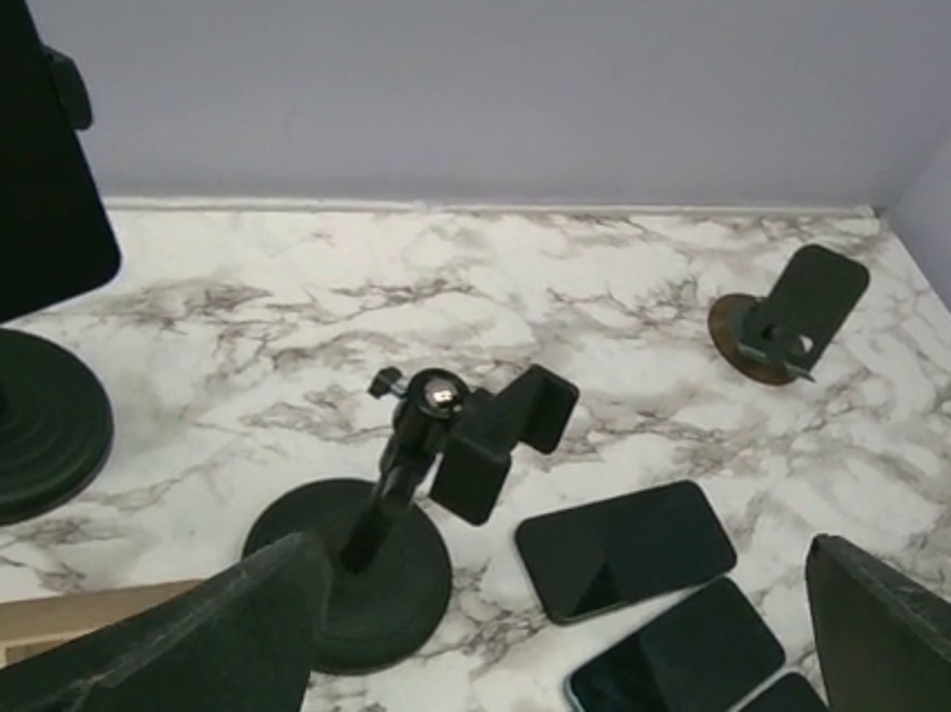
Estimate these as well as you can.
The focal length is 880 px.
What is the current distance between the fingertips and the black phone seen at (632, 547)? 41.8 centimeters
